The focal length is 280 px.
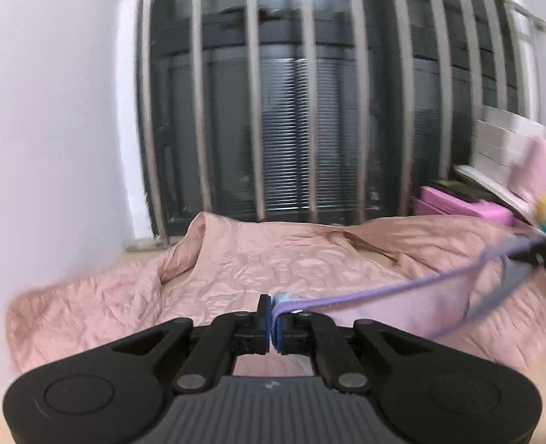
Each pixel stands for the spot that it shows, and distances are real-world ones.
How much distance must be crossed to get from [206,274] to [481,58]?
106.3cm

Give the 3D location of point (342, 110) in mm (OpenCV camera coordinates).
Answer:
(197, -319, 732)

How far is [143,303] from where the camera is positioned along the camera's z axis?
0.401 meters

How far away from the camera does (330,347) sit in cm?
7.4

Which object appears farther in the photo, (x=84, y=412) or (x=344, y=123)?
(x=344, y=123)

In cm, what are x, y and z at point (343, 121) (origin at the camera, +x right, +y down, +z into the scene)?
(20.2, -28.9, 74.2)

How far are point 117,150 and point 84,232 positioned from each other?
28.1 cm

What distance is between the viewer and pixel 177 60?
0.650 metres

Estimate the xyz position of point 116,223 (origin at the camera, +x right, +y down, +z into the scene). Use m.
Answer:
(-0.425, 0.000, 0.672)

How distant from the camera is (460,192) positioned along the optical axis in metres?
0.557

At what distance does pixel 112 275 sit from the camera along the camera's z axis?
510 mm

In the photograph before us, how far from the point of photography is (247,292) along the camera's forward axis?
0.488 metres

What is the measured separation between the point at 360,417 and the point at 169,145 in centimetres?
79.7

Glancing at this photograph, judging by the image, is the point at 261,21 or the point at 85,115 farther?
the point at 261,21

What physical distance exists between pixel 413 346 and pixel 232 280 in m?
0.476

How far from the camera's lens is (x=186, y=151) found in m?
0.743

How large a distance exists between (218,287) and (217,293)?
0.072 ft

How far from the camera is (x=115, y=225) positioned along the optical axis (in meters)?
0.667

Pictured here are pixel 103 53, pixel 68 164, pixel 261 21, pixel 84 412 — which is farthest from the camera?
pixel 261 21

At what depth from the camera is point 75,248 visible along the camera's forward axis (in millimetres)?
479

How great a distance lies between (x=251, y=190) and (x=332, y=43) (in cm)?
49.0

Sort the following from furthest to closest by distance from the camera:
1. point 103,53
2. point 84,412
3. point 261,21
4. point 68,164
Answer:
1. point 261,21
2. point 103,53
3. point 68,164
4. point 84,412

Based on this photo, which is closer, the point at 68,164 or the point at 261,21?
the point at 68,164
